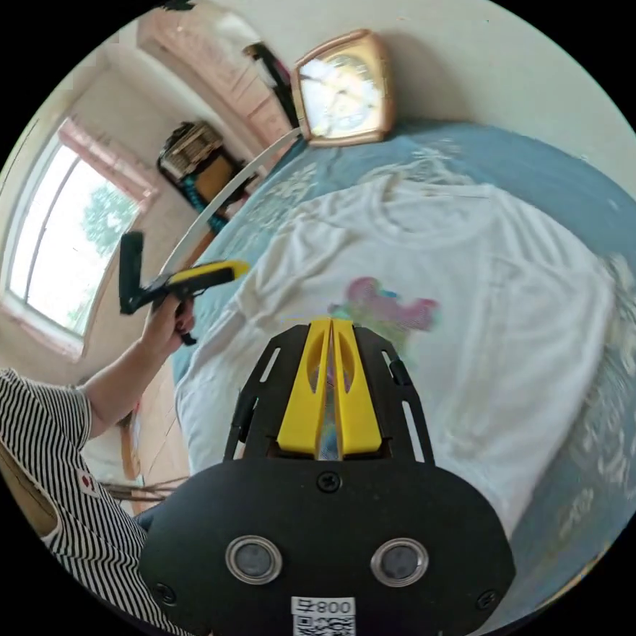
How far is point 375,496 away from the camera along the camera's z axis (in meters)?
0.04

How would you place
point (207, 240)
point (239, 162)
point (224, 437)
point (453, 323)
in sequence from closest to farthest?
point (453, 323), point (224, 437), point (239, 162), point (207, 240)

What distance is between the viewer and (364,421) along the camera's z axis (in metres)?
0.06

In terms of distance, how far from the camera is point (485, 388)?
154mm

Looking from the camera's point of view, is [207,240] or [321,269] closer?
[321,269]

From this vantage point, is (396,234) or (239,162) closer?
(396,234)

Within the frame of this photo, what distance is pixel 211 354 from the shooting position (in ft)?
1.36

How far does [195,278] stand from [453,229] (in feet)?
1.24

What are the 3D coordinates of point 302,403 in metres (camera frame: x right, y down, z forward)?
(-0.006, 0.032, 0.070)

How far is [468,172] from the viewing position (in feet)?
0.85

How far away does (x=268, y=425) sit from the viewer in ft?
0.21

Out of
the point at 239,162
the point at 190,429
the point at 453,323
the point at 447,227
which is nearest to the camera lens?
the point at 453,323

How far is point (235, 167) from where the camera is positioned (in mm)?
1813

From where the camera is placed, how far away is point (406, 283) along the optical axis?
251 mm

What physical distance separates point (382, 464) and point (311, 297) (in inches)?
11.64

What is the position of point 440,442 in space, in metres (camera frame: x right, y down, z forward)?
(0.124, 0.127, 0.157)

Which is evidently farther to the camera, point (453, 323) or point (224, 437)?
point (224, 437)

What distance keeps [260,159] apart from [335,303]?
0.81 m

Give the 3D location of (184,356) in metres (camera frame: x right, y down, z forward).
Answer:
(-0.374, 0.104, 0.489)

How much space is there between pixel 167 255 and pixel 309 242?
319.7 centimetres

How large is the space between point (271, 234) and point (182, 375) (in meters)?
0.45

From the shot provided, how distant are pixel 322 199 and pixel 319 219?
2.87 inches

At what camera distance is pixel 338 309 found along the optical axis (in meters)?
0.29
